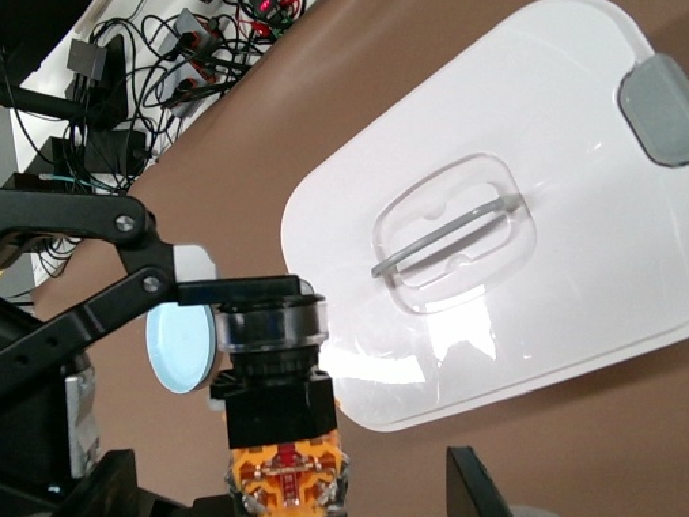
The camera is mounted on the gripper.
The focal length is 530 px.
depth of the switch @ 283,414
(1) 91 mm
(2) 181 mm
-> 2
What distance separates the surface at 253,42 from the camera?
(1) 763 mm
(2) 3459 mm
(3) 1263 mm
(4) 2091 mm
-> 1
which is deeper the surface at 116,516 or the surface at 84,131
(1) the surface at 84,131
(2) the surface at 116,516
-> 1
Roughly how much farther back than the surface at 116,497 is the surface at 12,90?
(1) 807 mm
(2) 1536 mm
-> 1
What's the range from the camera to the surface at 158,389?
(1) 128 mm
(2) 470 mm
(3) 901 mm
(4) 245 mm
-> 3
How far does the switch @ 283,414 sit from the surface at 12,90?
(1) 1024 mm
(2) 2698 mm
(3) 4380 mm
(4) 1662 mm
-> 1
Less than 600 mm between the lens and the surface at 182,159?
(1) Yes
(2) No
-> 2
